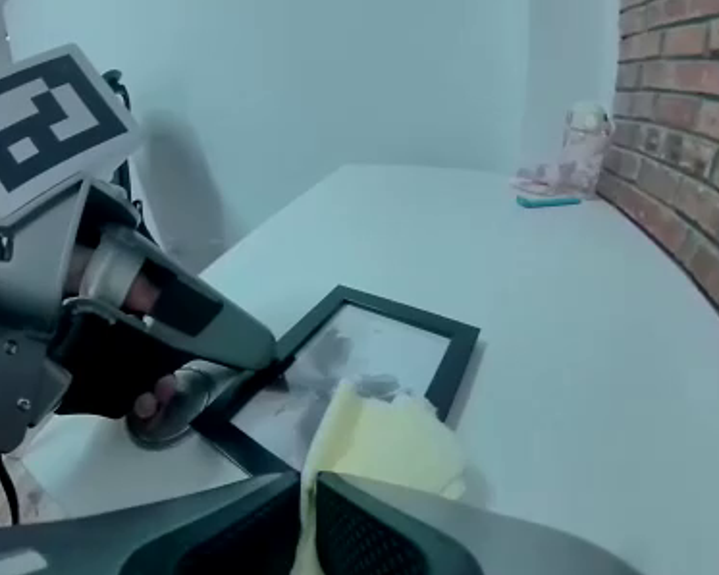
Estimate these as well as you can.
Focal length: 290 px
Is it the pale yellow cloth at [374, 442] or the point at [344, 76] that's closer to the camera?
The pale yellow cloth at [374, 442] is nearer.

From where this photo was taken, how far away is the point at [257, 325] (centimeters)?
Estimated at 15.0 cm.

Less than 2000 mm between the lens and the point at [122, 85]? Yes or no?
Yes

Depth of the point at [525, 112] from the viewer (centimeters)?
The point at [525, 112] sits about 59.5 cm away.

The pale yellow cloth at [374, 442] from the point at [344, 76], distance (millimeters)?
It comes to 931 mm.

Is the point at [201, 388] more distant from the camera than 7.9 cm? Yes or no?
Yes

